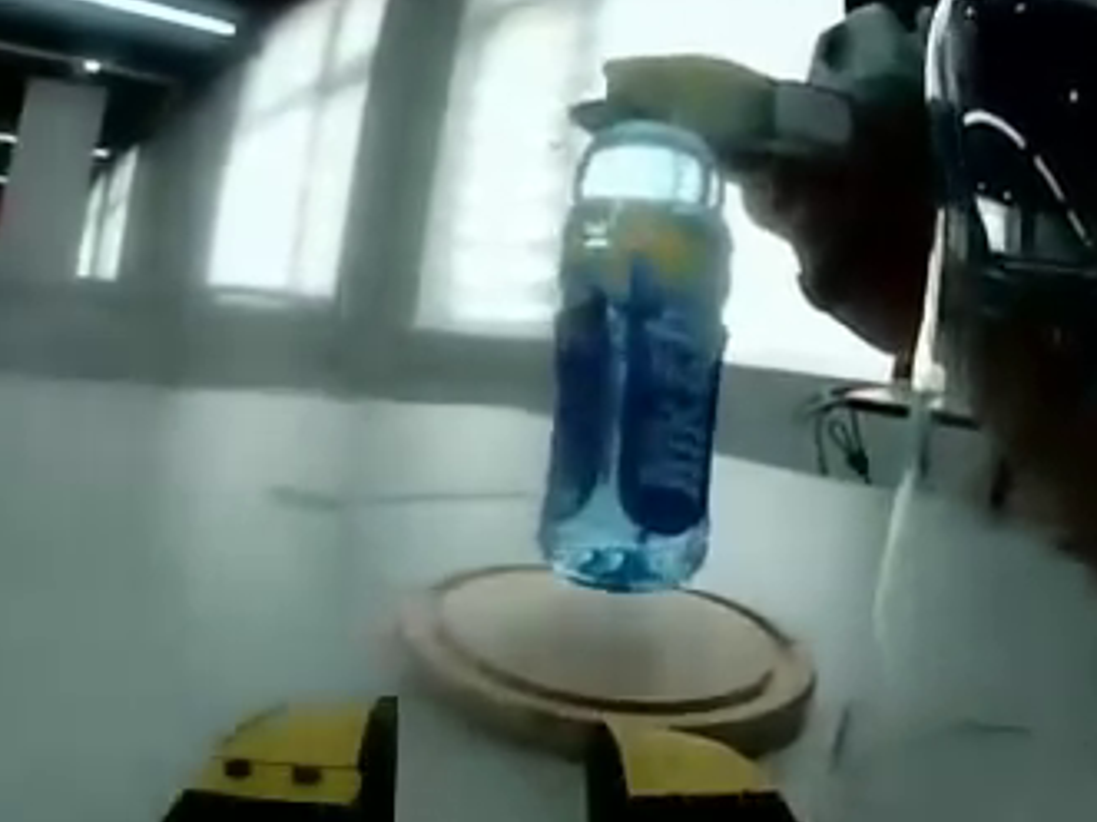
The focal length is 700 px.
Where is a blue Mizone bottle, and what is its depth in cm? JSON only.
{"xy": [644, 256], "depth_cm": 24.5}
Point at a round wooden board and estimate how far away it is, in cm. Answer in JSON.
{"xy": [541, 654], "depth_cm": 24.8}
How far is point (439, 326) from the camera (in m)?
2.323
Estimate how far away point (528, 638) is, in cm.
26.2
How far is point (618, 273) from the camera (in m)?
0.249
